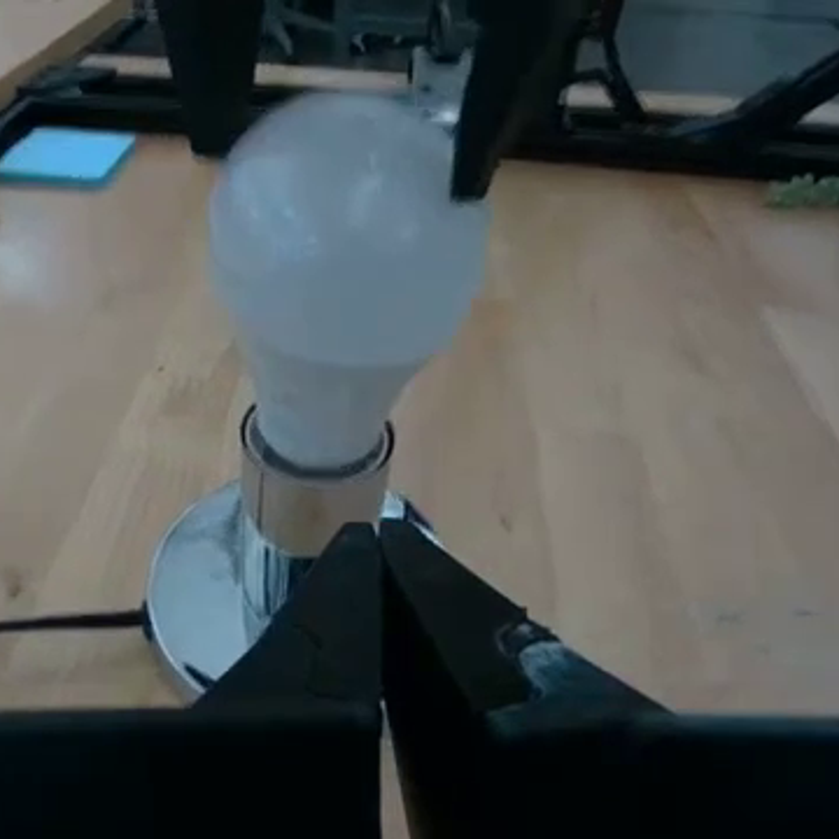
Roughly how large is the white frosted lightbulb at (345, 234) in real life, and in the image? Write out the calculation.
Real size ≈ 6.5 cm
Edge pixels: (302, 99), (397, 397)
Apparent size = √((397 - 302)² + (397 - 99)²) = 313 px
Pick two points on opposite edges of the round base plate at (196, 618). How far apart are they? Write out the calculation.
Real size ≈ 2.8 cm
Edge pixels: (149, 593), (242, 589)
Apparent size = √((242 - 149)² + (593 - 589)²) = 93 px
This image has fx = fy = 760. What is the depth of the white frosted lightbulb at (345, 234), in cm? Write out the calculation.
Distance = focal length · real size / apparent size = 760 · 6.5 / 313 = 15.8 cm
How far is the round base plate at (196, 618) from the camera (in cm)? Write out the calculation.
Distance = focal length · real size / apparent size = 760 · 2.8 / 93 = 22.9 cm
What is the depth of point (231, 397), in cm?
32.9
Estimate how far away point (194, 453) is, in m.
0.303
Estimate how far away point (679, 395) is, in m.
0.340
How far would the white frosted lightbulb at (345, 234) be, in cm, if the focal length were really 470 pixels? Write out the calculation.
Distance = focal length · real size / apparent size = 470 · 6.5 / 313 = 9.8 cm
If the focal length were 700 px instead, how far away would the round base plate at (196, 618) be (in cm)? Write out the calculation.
Distance = focal length · real size / apparent size = 700 · 2.8 / 93 = 21.1 cm
